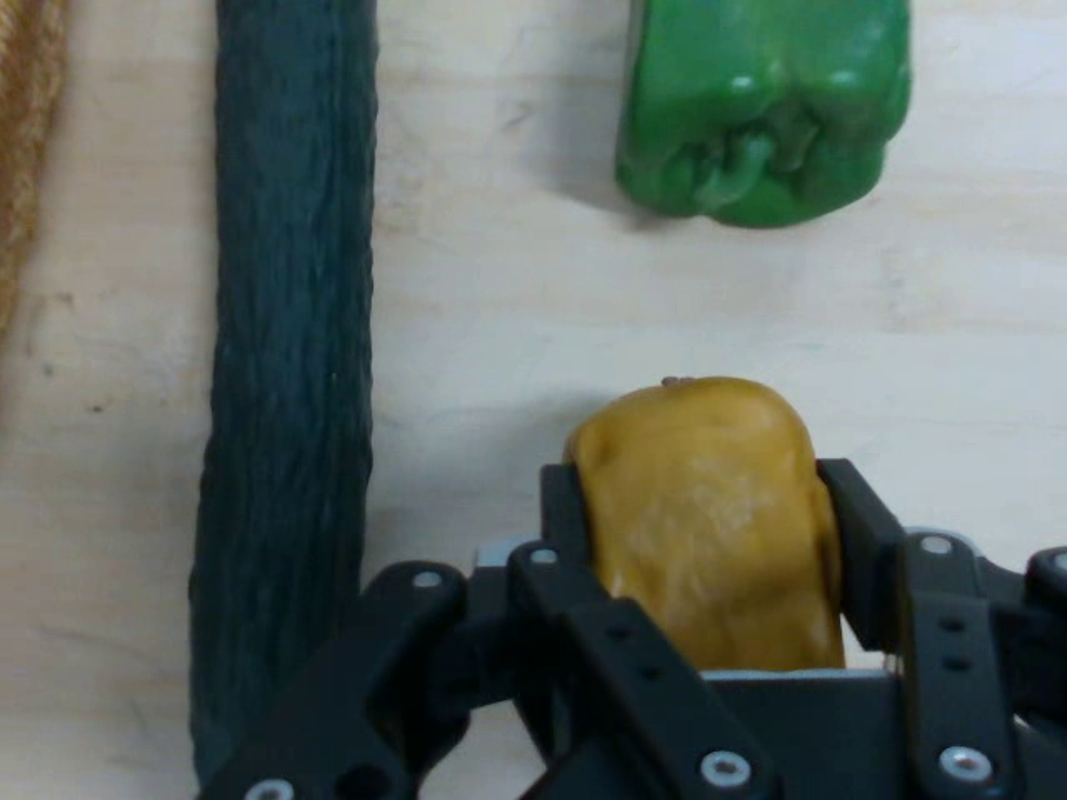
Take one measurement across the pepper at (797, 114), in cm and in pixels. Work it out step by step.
Actual size ≈ 6.1 cm
Edges: (622, 114), (906, 114)
Apparent size = 906 − 622 = 284 px
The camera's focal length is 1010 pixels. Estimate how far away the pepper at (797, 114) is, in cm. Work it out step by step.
Depth = focal length × actual size / apparent size = 1010 × 6.1 / 284 = 21.7 cm
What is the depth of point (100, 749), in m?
0.227
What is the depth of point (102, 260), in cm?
25.8
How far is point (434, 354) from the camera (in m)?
0.256
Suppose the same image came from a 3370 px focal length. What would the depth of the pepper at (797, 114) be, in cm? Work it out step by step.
Depth = focal length × actual size / apparent size = 3370 × 6.1 / 284 = 72.4 cm
